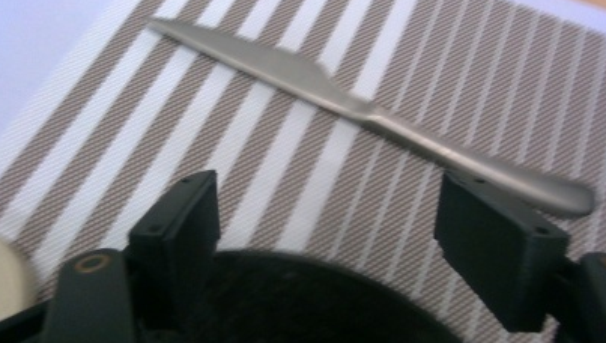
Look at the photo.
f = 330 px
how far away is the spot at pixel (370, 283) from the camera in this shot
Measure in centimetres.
11.5cm
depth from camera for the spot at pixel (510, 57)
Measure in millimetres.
174mm
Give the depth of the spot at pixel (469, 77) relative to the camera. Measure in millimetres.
170mm
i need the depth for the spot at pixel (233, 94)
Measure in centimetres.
16.1cm
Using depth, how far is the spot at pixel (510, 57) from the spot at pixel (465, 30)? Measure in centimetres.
2.7cm
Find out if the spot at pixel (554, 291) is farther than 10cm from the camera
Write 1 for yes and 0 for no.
0
